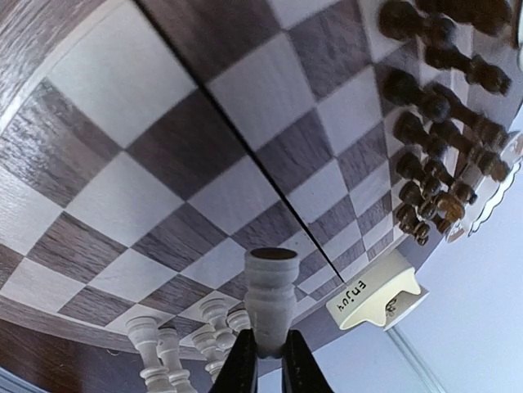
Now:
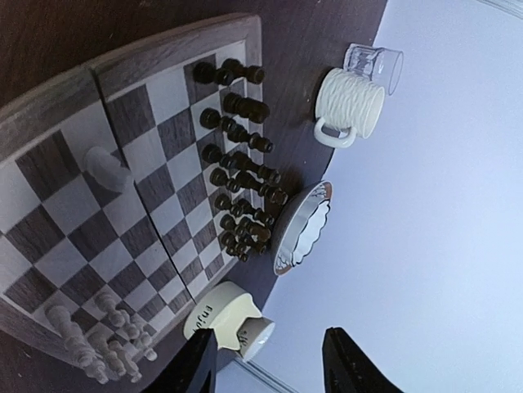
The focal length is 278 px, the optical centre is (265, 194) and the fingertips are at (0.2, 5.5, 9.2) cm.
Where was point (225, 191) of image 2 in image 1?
[413, 149]
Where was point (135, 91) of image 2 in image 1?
out of view
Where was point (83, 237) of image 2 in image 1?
[164, 245]
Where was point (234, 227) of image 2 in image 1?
[421, 203]
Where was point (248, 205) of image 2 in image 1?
[443, 169]
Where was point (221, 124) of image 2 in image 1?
[420, 34]
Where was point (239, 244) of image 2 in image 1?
[422, 225]
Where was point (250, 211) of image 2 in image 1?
[445, 179]
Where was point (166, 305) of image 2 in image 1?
[306, 296]
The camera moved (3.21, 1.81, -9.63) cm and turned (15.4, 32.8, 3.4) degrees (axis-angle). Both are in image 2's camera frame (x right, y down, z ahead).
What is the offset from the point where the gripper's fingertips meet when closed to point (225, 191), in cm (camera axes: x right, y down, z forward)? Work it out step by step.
Same point in image 1: (413, 149)
Lens distortion: too large to triangulate
Depth ≈ 27.1 cm
Right of the camera = (x − centre x) × depth / focal length = (225 − 265) × 27.1 / 278 = -3.9 cm
Down from the camera = (y − centre y) × depth / focal length = (191 − 194) × 27.1 / 278 = -0.3 cm
Offset = (right, down, depth) − fingertips = (-3.9, -0.3, 27.1) − (0.2, 5.5, 9.2) = (-4.1, -5.8, 17.9) cm
Would the fingertips close on that exact spot? no
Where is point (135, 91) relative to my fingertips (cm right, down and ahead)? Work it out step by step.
Same point in image 1: out of view, so can't triangulate
Depth ≈ 14.3 cm
Right of the camera ≈ -7.6 cm
Down from the camera ≈ -6.0 cm
Offset = (right, down, depth) − fingertips = (-7.6, -6.0, 14.3) − (0.2, 5.5, 9.2) = (-7.8, -11.5, 5.1) cm
Would the fingertips close on that exact spot? no
